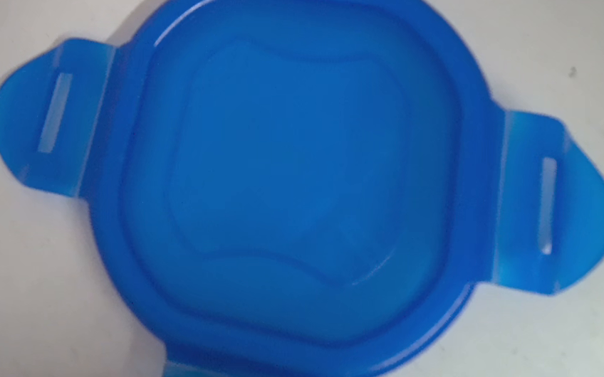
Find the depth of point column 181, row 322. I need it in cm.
It's 9 cm away.

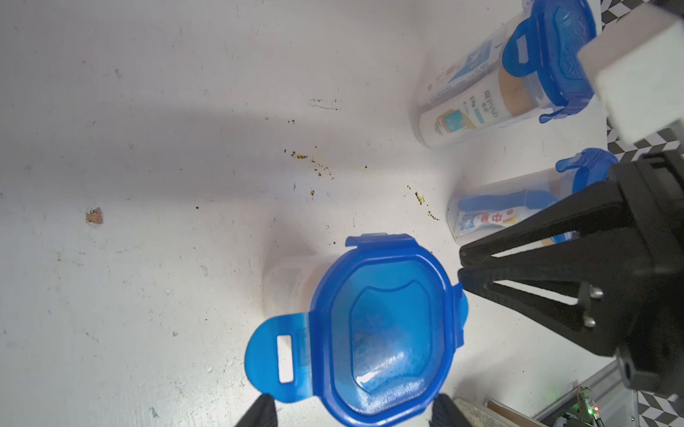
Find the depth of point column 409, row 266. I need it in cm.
It's 15 cm away.

